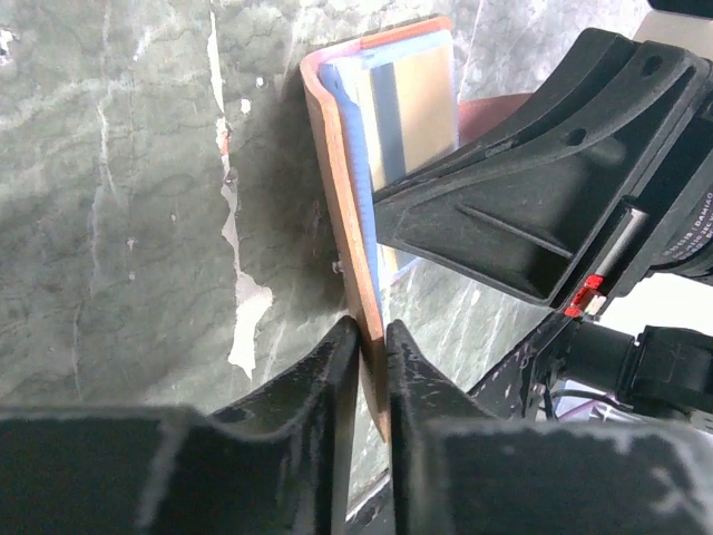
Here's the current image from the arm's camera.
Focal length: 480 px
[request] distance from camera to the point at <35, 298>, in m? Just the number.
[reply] 0.118
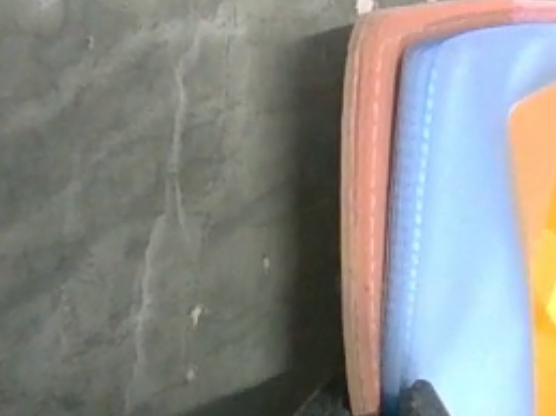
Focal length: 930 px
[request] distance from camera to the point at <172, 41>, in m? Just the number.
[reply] 0.119
